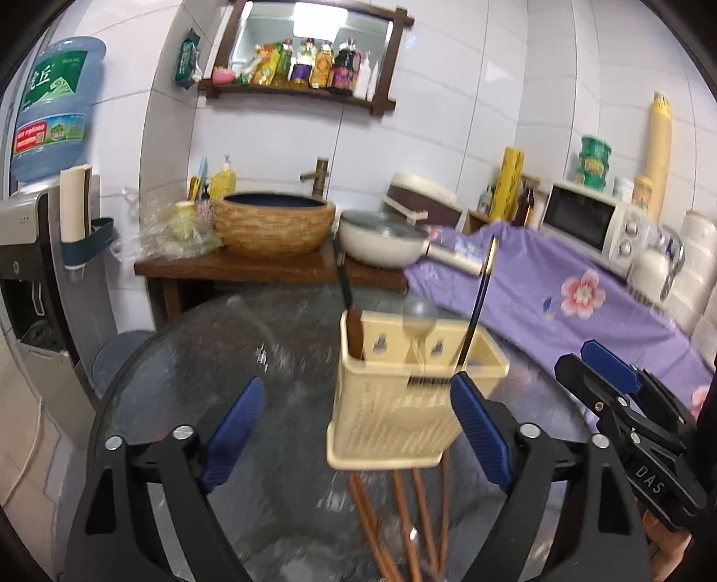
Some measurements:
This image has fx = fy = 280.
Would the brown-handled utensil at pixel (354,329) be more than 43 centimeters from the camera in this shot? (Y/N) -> N
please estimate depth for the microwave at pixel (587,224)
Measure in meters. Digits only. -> 0.695
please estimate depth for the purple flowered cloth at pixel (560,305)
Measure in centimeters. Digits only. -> 69.6
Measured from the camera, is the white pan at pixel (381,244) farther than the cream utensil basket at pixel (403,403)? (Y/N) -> Y
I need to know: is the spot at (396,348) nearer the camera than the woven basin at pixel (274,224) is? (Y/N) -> Y
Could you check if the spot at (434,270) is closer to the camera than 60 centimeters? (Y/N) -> N
